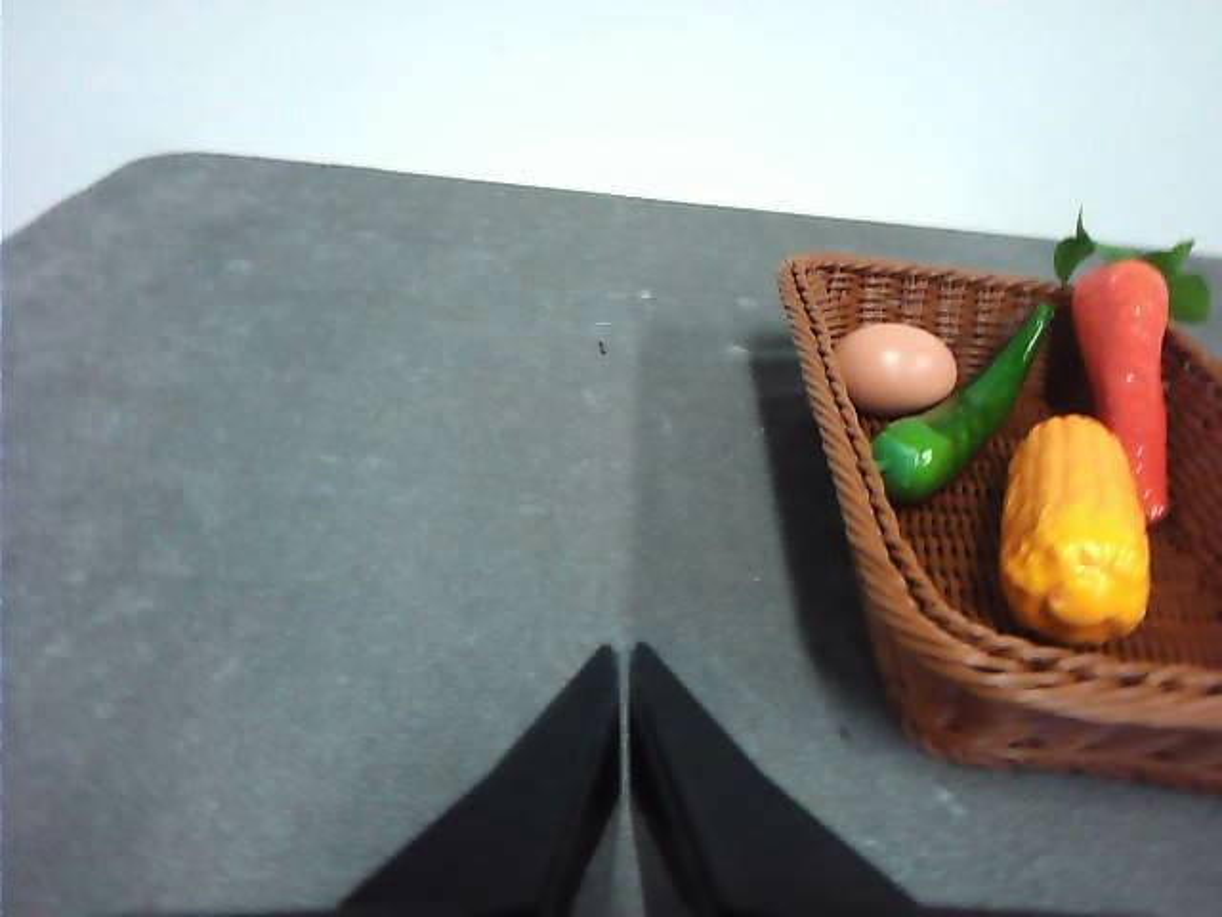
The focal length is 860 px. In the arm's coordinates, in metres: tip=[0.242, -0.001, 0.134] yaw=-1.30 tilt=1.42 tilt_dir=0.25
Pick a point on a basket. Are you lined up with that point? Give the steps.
Basket: at (898, 575)
Going straight down, the gripper lands: below the picture
Error right in the picture ≈ 0.080 m
Error up in the picture ≈ 0.098 m
Picture right, in the arm's axes = (cos(yaw), sin(yaw)) = (cos(-1.30), sin(-1.30)) = (0.267, -0.964)
Picture up, in the arm's axes = (-sin(yaw), cos(yaw)) = (0.964, 0.267)
Move = error right × picture right + error up × picture up = 0.080 × (0.267, -0.964) + 0.098 × (0.964, 0.267) = (0.116, -0.051) m
Target = tip + move = (0.242, -0.001) + (0.116, -0.051) = (0.358, -0.052) m
Length of the move = √(0.116² + (-0.051)²) = 0.127 m
Lined up (within 0.02 m)? 0.127 ≥ 0.02, so no
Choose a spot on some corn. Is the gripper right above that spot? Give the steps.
Corn: at (1074, 530)
Going straight down, the gripper lands: below the picture
Error right in the picture ≈ 0.148 m
Error up in the picture ≈ 0.137 m
Picture right, in the arm's axes = (cos(yaw), sin(yaw)) = (cos(-1.30), sin(-1.30)) = (0.267, -0.964)
Picture up, in the arm's axes = (-sin(yaw), cos(yaw)) = (0.964, 0.267)
Move = error right × picture right + error up × picture up = 0.148 × (0.267, -0.964) + 0.137 × (0.964, 0.267) = (0.172, -0.106) m
Target = tip + move = (0.242, -0.001) + (0.172, -0.106) = (0.414, -0.107) m
Length of the move = √(0.172² + (-0.106)²) = 0.202 m
Lined up (within 0.02 m)? 0.202 ≥ 0.02, so no
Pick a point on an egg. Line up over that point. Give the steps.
Egg: at (896, 369)
Going straight down, the gripper lands: below the picture
Error right in the picture ≈ 0.132 m
Error up in the picture ≈ 0.278 m
Picture right, in the arm's axes = (cos(yaw), sin(yaw)) = (cos(-1.30), sin(-1.30)) = (0.267, -0.964)
Picture up, in the arm's axes = (-sin(yaw), cos(yaw)) = (0.964, 0.267)
Move = error right × picture right + error up × picture up = 0.132 × (0.267, -0.964) + 0.278 × (0.964, 0.267) = (0.303, -0.053) m
Target = tip + move = (0.242, -0.001) + (0.303, -0.053) = (0.545, -0.054) m
Length of the move = √(0.303² + (-0.053)²) = 0.308 m
Lined up before the move (within 0.02 m)? 0.308 ≥ 0.02, so no
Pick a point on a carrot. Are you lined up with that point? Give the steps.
Carrot: at (1127, 373)
Going straight down, the gripper lands: below the picture
Error right in the picture ≈ 0.233 m
Error up in the picture ≈ 0.270 m
Picture right, in the arm's axes = (cos(yaw), sin(yaw)) = (cos(-1.30), sin(-1.30)) = (0.267, -0.964)
Picture up, in the arm's axes = (-sin(yaw), cos(yaw)) = (0.964, 0.267)
Move = error right × picture right + error up × picture up = 0.233 × (0.267, -0.964) + 0.270 × (0.964, 0.267) = (0.322, -0.153) m
Target = tip + move = (0.242, -0.001) + (0.322, -0.153) = (0.564, -0.154) m
Length of the move = √(0.322² + (-0.153)²) = 0.357 m
Lined up (within 0.02 m)? 0.357 ≥ 0.02, so no
